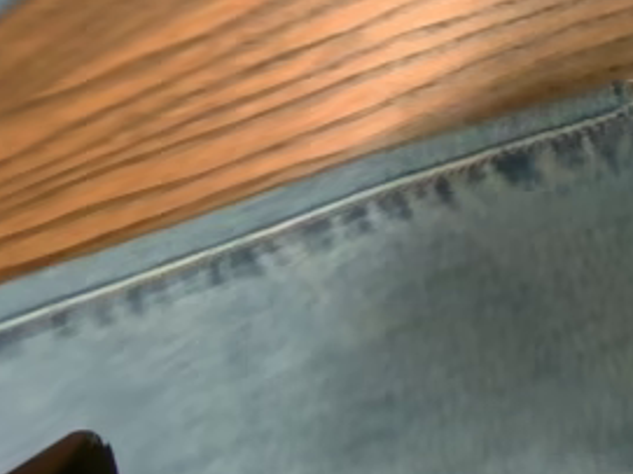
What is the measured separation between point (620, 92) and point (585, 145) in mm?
16

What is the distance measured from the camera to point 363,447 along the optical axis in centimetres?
23.0

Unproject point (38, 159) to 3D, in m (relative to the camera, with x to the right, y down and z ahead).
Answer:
(-0.083, -0.023, 0.234)

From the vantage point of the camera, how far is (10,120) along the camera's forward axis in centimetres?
23.3

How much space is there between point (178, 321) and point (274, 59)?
0.084 metres

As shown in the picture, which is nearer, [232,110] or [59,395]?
[232,110]

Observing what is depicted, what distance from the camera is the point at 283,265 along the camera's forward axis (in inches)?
8.73

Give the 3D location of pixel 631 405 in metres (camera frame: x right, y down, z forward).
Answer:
(0.088, 0.047, 0.206)

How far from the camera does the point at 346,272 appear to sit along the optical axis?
21.8cm

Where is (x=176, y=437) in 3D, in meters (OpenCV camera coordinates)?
(-0.043, 0.063, 0.246)

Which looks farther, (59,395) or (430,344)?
(59,395)

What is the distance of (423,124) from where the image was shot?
20.2cm

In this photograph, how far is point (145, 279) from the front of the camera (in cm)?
23.4

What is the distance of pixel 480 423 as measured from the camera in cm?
21.9

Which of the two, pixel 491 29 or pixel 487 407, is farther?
pixel 487 407

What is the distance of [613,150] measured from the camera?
0.625 feet

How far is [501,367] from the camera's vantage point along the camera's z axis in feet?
0.699

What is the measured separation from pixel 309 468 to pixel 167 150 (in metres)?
0.105

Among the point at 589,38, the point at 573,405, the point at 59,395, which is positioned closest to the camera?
the point at 589,38

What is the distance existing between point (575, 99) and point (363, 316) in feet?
0.277

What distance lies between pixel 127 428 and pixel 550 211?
0.487 ft

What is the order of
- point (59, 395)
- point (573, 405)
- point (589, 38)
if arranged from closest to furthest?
point (589, 38)
point (573, 405)
point (59, 395)

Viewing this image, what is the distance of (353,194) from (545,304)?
0.200ft
